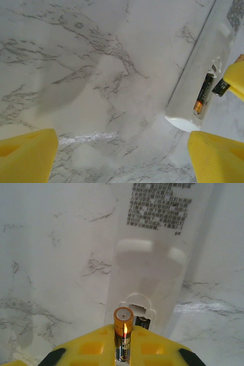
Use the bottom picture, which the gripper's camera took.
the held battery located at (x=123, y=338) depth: 85mm
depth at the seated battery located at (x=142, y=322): 107mm
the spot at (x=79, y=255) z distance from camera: 125mm
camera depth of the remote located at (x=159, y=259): 90mm
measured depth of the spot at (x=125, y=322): 79mm
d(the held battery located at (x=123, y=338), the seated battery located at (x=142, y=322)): 27mm
